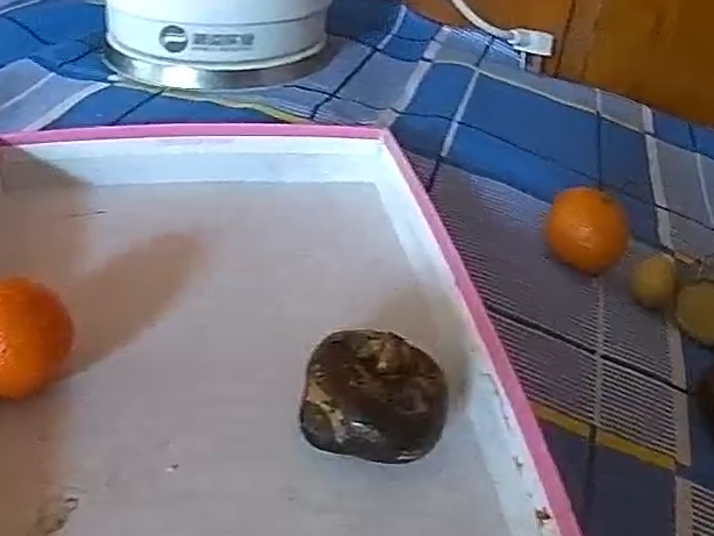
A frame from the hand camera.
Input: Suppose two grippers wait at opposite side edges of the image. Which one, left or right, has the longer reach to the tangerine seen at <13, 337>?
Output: Right
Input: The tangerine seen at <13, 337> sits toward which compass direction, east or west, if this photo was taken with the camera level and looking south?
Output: East
